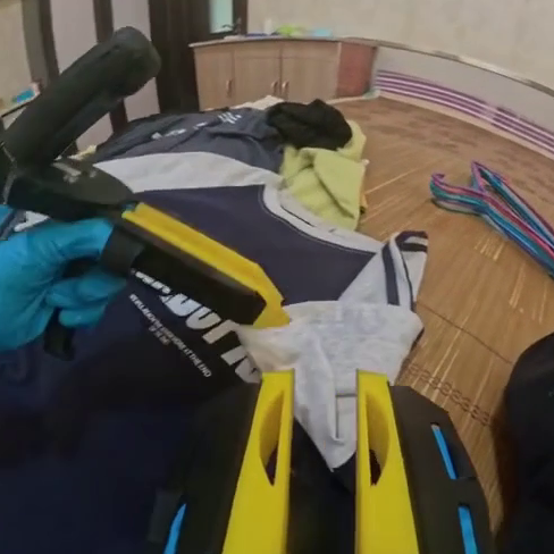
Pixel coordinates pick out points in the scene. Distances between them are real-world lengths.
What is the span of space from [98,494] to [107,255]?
0.166 m

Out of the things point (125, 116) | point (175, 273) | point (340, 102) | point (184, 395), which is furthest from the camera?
point (125, 116)

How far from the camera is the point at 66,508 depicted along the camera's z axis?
16.0 cm

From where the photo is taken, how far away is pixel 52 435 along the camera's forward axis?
20.3 cm

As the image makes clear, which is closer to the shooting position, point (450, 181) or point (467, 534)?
point (467, 534)

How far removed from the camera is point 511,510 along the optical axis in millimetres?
159

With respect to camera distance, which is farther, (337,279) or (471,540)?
(337,279)

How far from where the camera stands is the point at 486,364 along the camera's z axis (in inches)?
10.77

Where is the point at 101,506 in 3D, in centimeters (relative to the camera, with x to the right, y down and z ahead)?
(-12.9, 14.6, 16.3)

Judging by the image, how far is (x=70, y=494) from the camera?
168mm

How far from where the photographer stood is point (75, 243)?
142 mm

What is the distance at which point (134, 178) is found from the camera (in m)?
0.462

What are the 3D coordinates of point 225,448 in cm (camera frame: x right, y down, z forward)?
(-1.5, 4.5, 7.6)

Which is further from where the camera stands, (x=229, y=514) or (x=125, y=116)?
(x=125, y=116)

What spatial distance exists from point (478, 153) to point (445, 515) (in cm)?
123.2

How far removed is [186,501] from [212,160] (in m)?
0.498

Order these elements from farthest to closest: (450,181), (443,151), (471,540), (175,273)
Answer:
1. (443,151)
2. (450,181)
3. (175,273)
4. (471,540)

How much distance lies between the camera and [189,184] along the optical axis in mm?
462

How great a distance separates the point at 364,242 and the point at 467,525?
37.8 cm

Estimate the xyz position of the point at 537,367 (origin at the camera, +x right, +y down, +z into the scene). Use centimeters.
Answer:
(21.7, 6.0, 20.2)

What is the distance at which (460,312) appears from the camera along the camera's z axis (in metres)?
0.333

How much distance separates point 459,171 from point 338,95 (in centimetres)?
111.0

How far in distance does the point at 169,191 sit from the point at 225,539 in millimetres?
448
